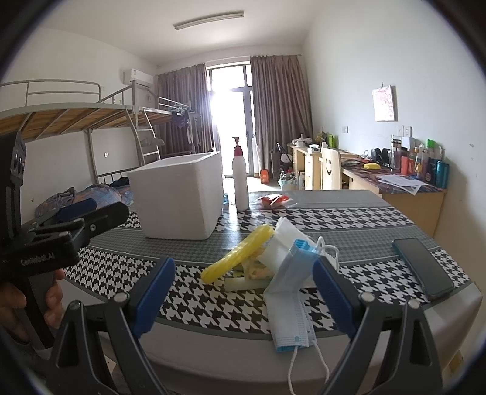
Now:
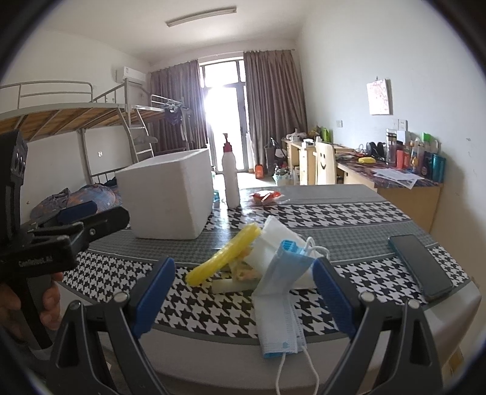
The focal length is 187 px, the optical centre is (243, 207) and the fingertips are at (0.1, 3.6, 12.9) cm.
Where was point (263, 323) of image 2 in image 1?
[276, 319]
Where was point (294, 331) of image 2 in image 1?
[305, 326]
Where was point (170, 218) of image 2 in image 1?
[181, 219]
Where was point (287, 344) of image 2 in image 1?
[299, 338]
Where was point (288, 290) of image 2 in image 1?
[298, 288]
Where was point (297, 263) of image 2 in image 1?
[309, 261]
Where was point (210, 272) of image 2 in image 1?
[223, 270]
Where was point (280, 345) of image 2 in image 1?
[293, 339]
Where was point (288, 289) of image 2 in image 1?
[298, 288]
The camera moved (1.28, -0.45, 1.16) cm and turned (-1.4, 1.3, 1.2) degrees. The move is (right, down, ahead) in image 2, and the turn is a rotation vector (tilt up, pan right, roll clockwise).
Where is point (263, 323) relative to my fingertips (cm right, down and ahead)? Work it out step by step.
Match in image 1: (276, 319)
Lens distortion: too large to triangulate
Depth ≈ 16.8 cm
Right of the camera ≈ 2.1 cm
Down from the camera ≈ 12.2 cm
From the fingertips = (right, down, depth) - fingertips = (2.1, 12.2, 16.8) - (0.1, 3.6, 12.9) = (2.0, 8.6, 3.9) cm
Between the fingers? no
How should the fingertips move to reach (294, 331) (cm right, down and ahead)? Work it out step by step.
Match in image 1: (305, 326)
Lens distortion: significant, but it mostly cancels in the depth
Without the rotation = (305, 326) rotated by (1.4, -1.3, -1.2) degrees = (302, 318)
Disparity in y = 318 - 331 = -13 px
Pixels from centre = 318 - 207 = 111 px
Depth = (focal length * move down - pixels from centre * move ahead) / disparity = (187 * (-0.45) - 111 * 1.16) / (-13) = (-84.15 - 128.76) / (-13) = -212.91 / (-13) = 16.4 cm
Right of the camera ≈ 5.5 cm
Down from the camera ≈ 13.4 cm
From the fingertips = (right, down, depth) - fingertips = (5.5, 13.4, 16.4) - (0.1, 3.6, 12.9) = (5.4, 9.8, 3.5) cm
Between the fingers? no
